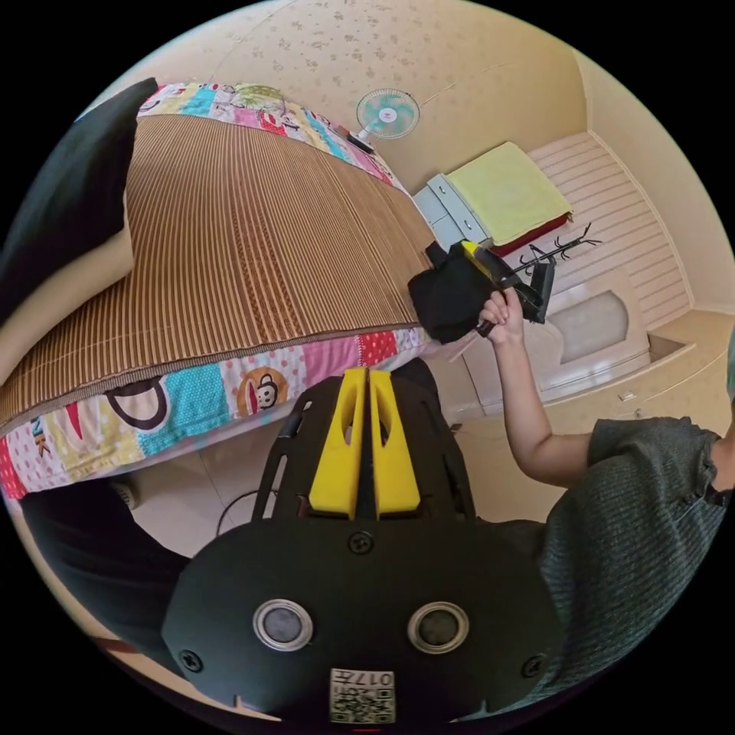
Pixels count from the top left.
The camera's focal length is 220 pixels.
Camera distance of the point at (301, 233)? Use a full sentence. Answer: The depth of the point at (301, 233) is 38.3cm.
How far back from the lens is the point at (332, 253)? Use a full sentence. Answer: Along the camera's viewing axis, the point at (332, 253) is 43.6cm out.
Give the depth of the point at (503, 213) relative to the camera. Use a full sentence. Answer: The camera is separated from the point at (503, 213) by 140.8cm.
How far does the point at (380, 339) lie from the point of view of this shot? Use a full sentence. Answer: The camera is separated from the point at (380, 339) by 44.8cm.
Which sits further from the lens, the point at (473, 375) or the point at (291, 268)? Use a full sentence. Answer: Comparing the point at (473, 375) and the point at (291, 268), the more distant object is the point at (473, 375).
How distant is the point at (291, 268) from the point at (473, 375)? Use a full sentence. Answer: The distance separating the point at (473, 375) and the point at (291, 268) is roughly 261.8cm.
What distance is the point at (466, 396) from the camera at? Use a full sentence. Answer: The camera depth at the point at (466, 396) is 238.0cm.
